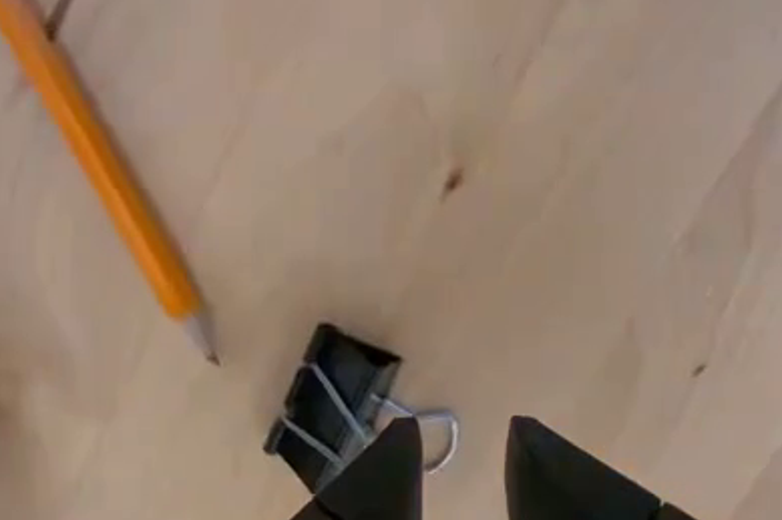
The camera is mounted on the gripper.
If a marble started at the orange pencil at (x=91, y=141) and rolled straight toward the left edge of the photo, would it cross the photo's centre line?
No
Suppose the picture is spun 180°: on which side of the orange pencil at (x=91, y=141) does the small black clip at (x=334, y=404) land, right or left?
Left
